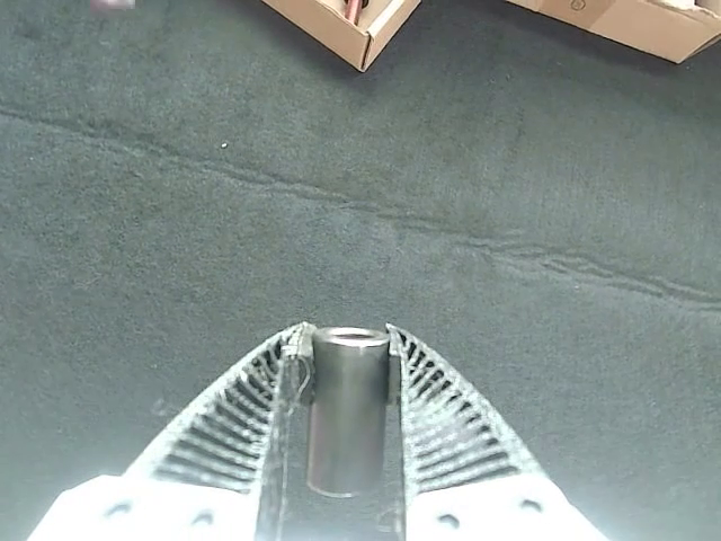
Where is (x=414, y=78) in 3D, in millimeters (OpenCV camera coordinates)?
(41, -136, 376)

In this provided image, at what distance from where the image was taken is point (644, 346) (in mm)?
353

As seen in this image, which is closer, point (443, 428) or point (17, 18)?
point (443, 428)

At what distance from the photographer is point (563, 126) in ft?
1.267

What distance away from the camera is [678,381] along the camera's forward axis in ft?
1.150

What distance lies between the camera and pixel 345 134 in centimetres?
35.8

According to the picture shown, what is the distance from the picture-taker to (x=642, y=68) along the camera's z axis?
1.347ft

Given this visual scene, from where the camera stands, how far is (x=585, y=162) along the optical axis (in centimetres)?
38.2

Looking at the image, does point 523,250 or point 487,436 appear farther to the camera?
point 523,250

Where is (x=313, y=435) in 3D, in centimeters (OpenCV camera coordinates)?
(-1.1, 4.4, 13.2)

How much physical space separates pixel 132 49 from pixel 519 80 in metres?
0.279

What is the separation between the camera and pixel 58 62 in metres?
0.341

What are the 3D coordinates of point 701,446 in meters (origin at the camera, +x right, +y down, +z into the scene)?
(0.230, 0.122, 0.342)

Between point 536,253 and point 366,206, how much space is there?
0.405 feet

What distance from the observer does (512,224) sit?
1.184 feet

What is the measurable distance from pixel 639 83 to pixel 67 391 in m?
0.458

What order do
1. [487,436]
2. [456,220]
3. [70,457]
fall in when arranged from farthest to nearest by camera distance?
[456,220]
[70,457]
[487,436]

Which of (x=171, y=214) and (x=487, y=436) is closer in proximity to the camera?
(x=487, y=436)

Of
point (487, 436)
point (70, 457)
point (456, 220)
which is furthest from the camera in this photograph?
point (456, 220)

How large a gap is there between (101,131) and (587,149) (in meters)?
0.342

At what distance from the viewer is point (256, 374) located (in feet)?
0.364

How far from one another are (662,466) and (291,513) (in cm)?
24.1

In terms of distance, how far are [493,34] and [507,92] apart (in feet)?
0.164
